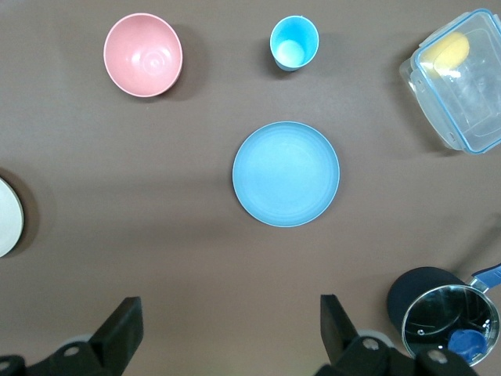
**Question:** Determine the vertical component, in the gripper camera image, of the blue plate near (286, 166)'s offset from the gripper's pointing line.
**Answer:** Around 54 millimetres up, I think.

**Question:** Relative to the gripper, is the blue plate near (286, 166) on the left? Answer yes or no.
**Answer:** no

**Question:** I want to know how far the blue plate near (286, 166) is from the camera.
**Answer:** Depth: 587 millimetres.

